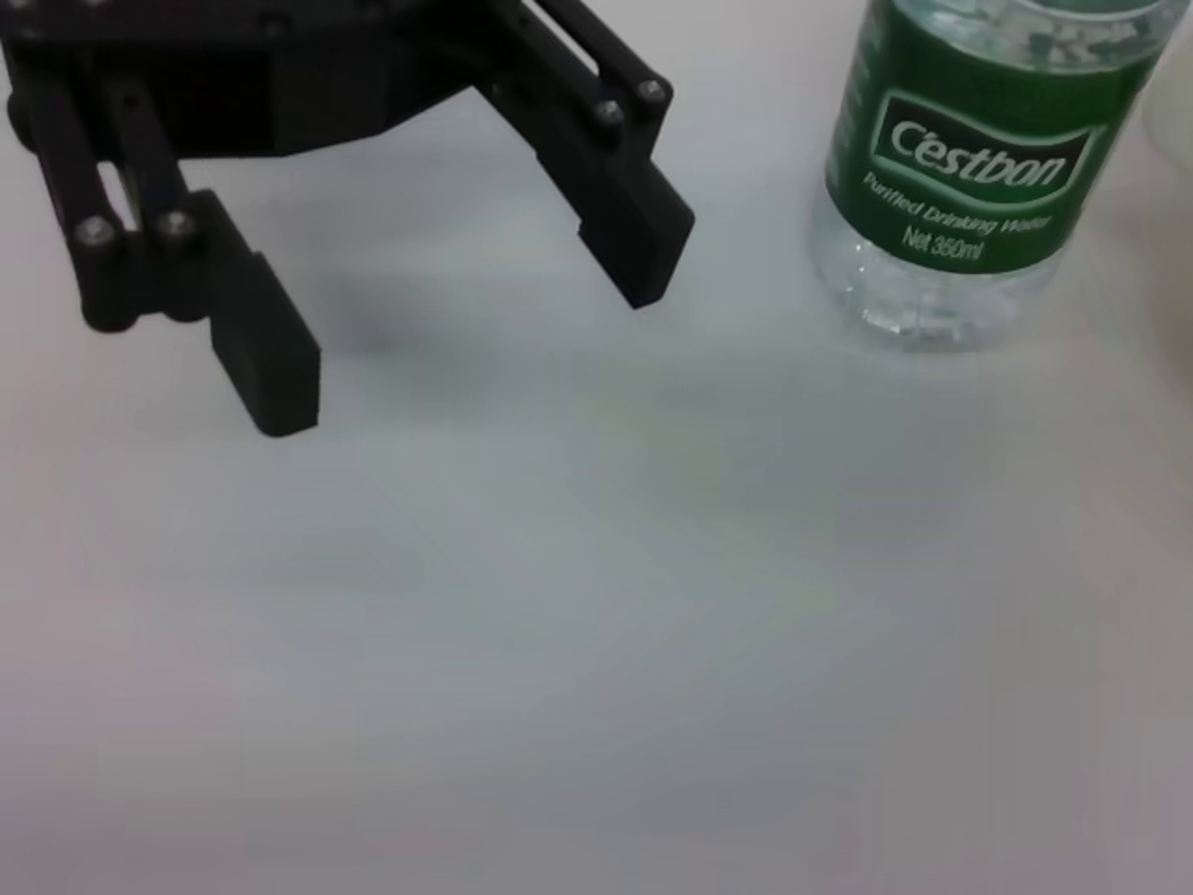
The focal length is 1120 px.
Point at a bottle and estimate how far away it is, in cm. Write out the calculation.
Pixel: (988, 107)
Opposite edges: (850, 76), (1087, 194)
Span in the image = sqrt((1087 - 850)**2 + (194 - 76)**2) = 265 px
Physical span ~ 5.5 cm
Depth = focal length * physical span / span in the image = 1120 * 5.5 / 265 = 23.2 cm
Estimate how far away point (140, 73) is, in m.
0.180
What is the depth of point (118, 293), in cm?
16.2
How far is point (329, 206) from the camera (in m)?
0.307
